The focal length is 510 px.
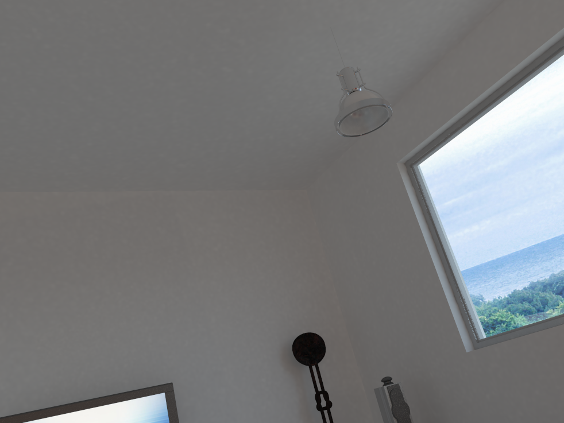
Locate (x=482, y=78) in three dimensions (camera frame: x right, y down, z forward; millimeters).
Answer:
(1568, -1039, 4002)

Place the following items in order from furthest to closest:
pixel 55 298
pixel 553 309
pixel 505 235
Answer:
pixel 55 298, pixel 505 235, pixel 553 309

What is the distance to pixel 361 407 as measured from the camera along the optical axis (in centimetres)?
524

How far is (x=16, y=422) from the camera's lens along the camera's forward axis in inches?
143

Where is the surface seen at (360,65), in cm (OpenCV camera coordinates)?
(64, -118, 412)

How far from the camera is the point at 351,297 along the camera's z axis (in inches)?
216

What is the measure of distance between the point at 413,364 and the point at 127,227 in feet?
9.88

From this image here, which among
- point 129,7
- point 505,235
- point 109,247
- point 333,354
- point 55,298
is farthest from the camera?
point 333,354

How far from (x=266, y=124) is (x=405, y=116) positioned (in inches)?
51.0

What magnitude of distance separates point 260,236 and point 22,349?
254 cm

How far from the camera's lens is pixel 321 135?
5.04m

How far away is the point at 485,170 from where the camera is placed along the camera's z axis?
163 inches

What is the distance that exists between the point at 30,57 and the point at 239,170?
2.46 meters

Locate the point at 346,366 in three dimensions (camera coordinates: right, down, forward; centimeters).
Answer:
(68, 164, 537)

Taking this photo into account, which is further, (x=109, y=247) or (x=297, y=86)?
(x=109, y=247)

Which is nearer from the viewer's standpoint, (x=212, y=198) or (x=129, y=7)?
(x=129, y=7)

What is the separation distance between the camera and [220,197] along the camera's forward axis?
5.58 metres

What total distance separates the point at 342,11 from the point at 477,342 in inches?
112

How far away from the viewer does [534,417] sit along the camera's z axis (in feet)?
12.1

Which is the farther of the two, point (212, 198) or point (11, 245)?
point (212, 198)

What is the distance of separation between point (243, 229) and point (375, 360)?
6.36 ft

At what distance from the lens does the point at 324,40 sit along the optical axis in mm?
3729

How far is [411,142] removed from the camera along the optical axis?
4.67 meters
